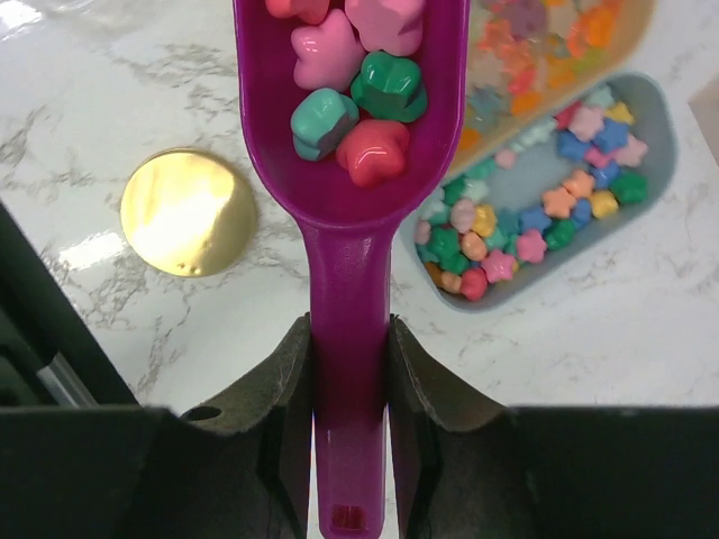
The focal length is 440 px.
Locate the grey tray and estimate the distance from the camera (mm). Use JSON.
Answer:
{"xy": [663, 135], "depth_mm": 293}

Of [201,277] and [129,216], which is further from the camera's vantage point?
[201,277]

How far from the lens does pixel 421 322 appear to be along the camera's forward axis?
0.353 m

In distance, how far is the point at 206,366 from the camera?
1.090 ft

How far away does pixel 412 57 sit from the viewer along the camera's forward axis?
4.80 inches

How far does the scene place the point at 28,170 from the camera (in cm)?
26.6

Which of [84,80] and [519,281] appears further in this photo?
[519,281]

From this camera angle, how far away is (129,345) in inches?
12.44

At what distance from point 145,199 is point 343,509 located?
0.220 metres

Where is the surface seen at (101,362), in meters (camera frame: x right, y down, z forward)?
(-0.190, 0.068, 0.323)

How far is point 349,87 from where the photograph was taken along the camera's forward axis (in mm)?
125

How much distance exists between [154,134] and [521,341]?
32.3 centimetres

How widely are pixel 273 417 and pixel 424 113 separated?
8.8cm

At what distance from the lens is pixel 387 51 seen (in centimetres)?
11.7

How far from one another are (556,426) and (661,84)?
1.257ft

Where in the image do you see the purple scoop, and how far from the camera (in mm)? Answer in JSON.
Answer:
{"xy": [348, 270], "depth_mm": 117}

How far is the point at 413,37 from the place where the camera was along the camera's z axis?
115 millimetres

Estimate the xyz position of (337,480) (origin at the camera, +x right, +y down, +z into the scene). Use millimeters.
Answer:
(-6, 66, 138)

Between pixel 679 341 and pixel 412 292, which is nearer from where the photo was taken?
pixel 412 292
